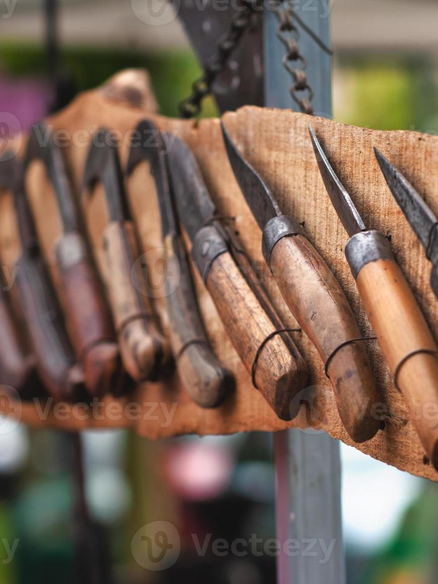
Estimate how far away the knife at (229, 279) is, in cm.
106.4
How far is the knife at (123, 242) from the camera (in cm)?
116.1
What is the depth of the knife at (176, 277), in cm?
111.9
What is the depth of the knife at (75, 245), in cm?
118.3
